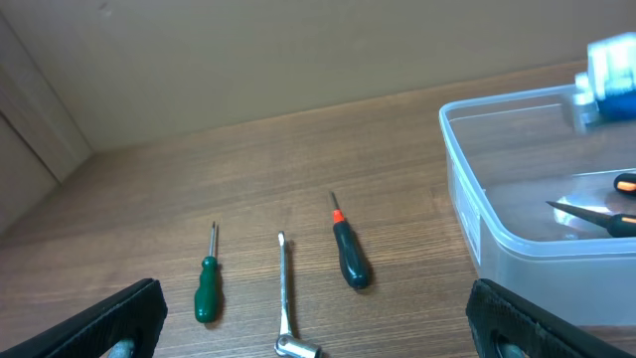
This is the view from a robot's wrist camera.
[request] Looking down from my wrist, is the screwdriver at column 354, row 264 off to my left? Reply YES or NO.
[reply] NO
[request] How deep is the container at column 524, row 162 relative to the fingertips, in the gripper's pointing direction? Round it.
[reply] Roughly 23cm.
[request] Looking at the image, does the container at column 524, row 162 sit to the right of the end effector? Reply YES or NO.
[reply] YES
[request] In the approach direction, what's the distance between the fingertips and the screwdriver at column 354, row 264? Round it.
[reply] Approximately 15cm.
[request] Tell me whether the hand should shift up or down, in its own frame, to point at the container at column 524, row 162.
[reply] Down.
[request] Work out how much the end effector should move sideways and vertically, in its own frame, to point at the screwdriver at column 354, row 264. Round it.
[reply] 3cm to the right and 12cm down.
